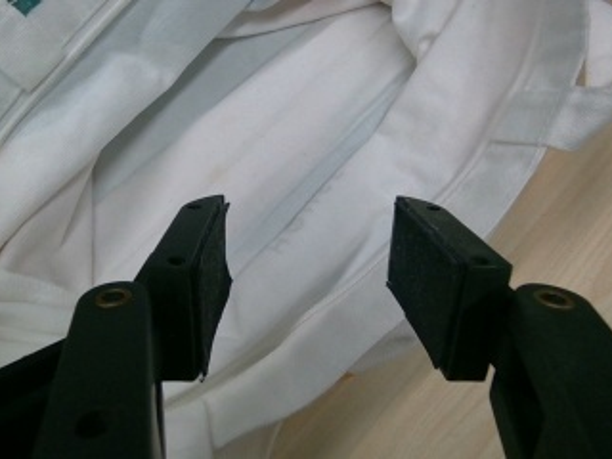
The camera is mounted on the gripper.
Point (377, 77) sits 23.4 centimetres from the camera.
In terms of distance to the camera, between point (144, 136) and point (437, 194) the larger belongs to point (144, 136).
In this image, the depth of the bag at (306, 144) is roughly 22.2 centimetres.
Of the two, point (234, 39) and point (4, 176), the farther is point (234, 39).
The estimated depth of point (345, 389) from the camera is 18.2 centimetres.
